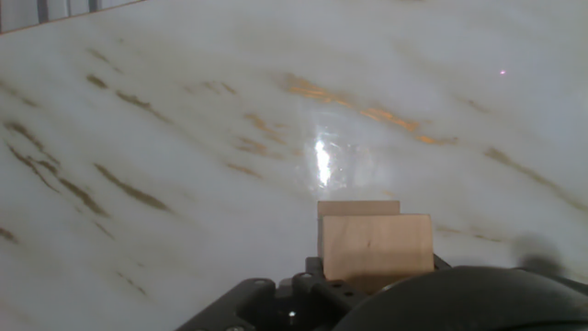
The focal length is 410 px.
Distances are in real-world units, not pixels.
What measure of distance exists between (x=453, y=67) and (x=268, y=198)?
161 millimetres

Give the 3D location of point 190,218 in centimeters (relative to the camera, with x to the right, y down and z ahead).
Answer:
(-8.0, 3.8, 30.5)

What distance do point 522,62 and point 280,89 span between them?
0.171 m

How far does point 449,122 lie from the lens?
292 millimetres

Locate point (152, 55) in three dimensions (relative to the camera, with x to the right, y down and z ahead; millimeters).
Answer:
(-115, -87, 326)

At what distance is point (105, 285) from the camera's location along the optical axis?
30.6 cm

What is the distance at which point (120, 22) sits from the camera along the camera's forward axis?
333mm

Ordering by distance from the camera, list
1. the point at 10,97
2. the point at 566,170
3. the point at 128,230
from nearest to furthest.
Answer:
1. the point at 566,170
2. the point at 128,230
3. the point at 10,97

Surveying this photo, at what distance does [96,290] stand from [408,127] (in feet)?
0.840

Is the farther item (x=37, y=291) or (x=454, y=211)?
(x=37, y=291)

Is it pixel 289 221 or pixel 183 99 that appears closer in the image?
pixel 289 221

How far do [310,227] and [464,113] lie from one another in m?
0.134

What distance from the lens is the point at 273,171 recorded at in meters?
0.303

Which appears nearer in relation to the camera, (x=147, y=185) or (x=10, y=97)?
(x=147, y=185)

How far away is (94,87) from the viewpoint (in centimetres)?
32.8

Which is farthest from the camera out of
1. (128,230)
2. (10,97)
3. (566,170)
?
(10,97)

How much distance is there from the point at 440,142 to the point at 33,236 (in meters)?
0.310

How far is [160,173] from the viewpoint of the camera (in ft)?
1.025

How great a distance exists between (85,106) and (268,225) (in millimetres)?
173

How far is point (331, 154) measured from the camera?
299 millimetres

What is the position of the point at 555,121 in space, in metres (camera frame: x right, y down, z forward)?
(0.174, -0.031, 0.284)

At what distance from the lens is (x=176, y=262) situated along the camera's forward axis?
30.2cm

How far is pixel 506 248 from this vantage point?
0.910 feet
